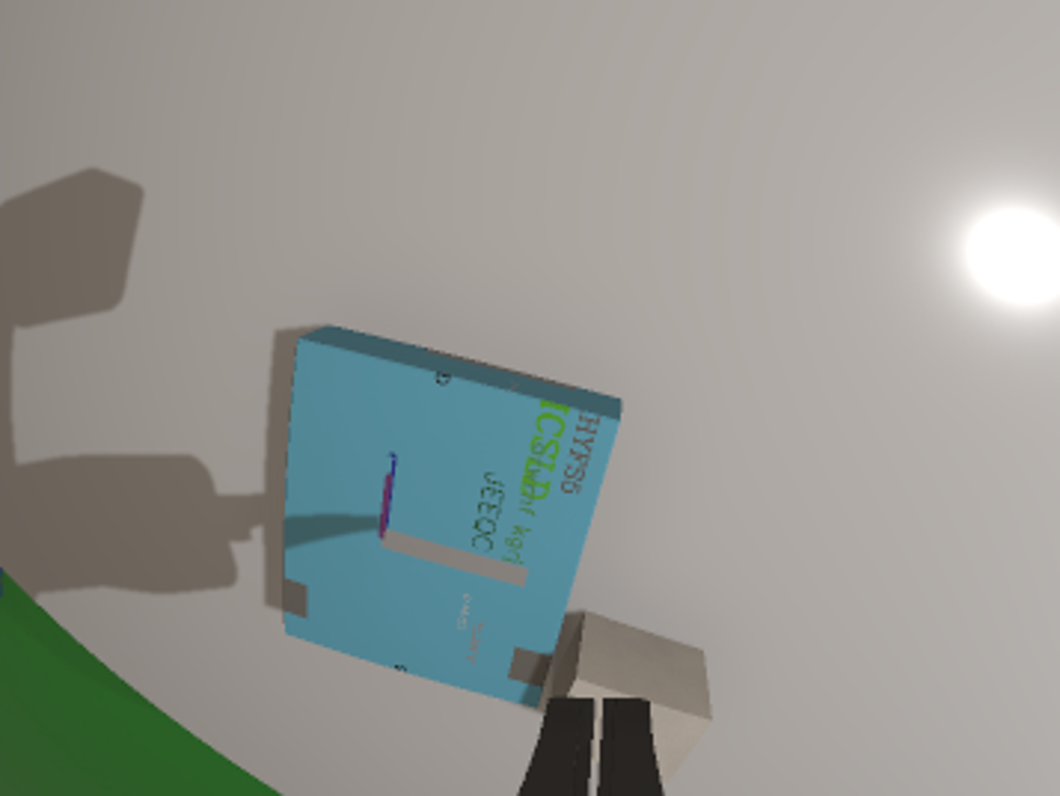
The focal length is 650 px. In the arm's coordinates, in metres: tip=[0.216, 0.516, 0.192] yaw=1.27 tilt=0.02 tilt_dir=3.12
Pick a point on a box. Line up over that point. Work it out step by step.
Box: at (437, 509)
Where the gripper would land: (618, 468)
Offset right in the image: about -0.059 m
Offset up in the image: about -0.005 m
Image right, in the arm's axes = (cos(yaw), sin(yaw)) = (cos(1.27), sin(1.27)) = (0.296, 0.955)
Image up, in the arm's axes = (-sin(yaw), cos(yaw)) = (-0.955, 0.296)
Move = offset right * image right + offset up * image up = -0.059 * (0.296, 0.955) + (-0.005) * (-0.955, 0.296) = (-0.013, -0.058) m
New position = tip + move = (0.216, 0.516) + (-0.013, -0.058) = (0.203, 0.458) m
Length of the move = sqrt((-0.013)^2 + (-0.058)^2) = 0.059 m
Lined up to begin with (within 0.02 m)? 0.059 >= 0.02, so no
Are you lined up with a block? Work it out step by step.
Block: at (639, 672)
Where the gripper would land: (618, 468)
Offset right in the image: about 0.008 m
Offset up in the image: about -0.069 m
Image right, in the arm's axes = (cos(yaw), sin(yaw)) = (cos(1.27), sin(1.27)) = (0.296, 0.955)
Image up, in the arm's axes = (-sin(yaw), cos(yaw)) = (-0.955, 0.296)
Move = offset right * image right + offset up * image up = 0.008 * (0.296, 0.955) + (-0.069) * (-0.955, 0.296) = (0.068, -0.013) m
New position = tip + move = (0.216, 0.516) + (0.068, -0.013) = (0.284, 0.503) m
Length of the move = sqrt(0.068^2 + (-0.013)^2) = 0.069 m
Lined up (within 0.02 m)? 0.069 >= 0.02, so no
